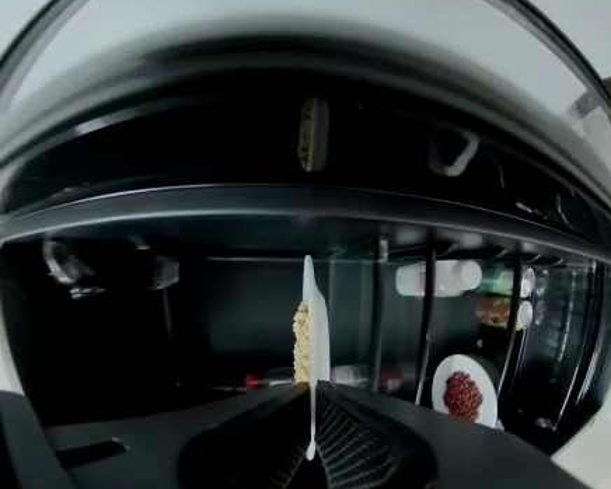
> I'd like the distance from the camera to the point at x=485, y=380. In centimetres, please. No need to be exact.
19
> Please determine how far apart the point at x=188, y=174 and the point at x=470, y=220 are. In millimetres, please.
154
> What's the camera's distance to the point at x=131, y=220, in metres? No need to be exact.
0.10
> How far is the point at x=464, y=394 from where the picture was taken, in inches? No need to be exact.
9
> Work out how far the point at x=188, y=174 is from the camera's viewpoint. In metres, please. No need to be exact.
0.10
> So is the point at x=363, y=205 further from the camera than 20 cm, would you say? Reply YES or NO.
NO
